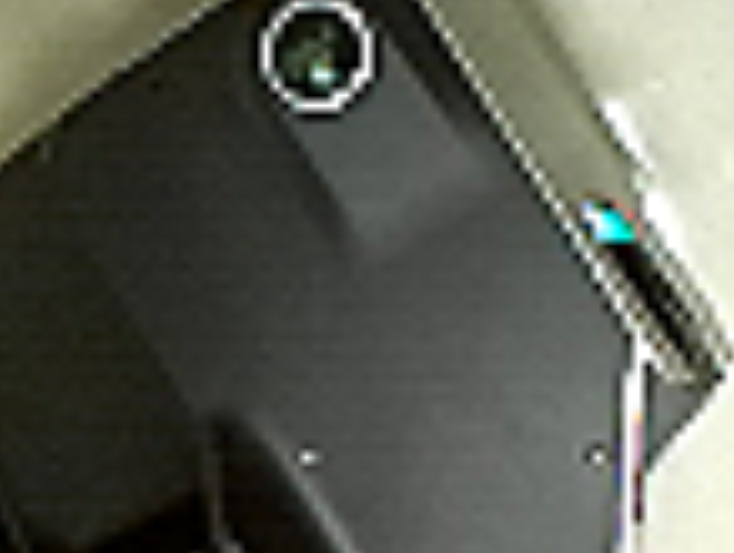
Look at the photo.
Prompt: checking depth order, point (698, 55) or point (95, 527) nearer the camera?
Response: point (95, 527)

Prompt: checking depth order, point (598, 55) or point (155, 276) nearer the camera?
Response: point (155, 276)

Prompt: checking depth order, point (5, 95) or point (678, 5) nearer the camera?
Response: point (678, 5)

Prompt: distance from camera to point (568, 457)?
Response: roughly 18 inches

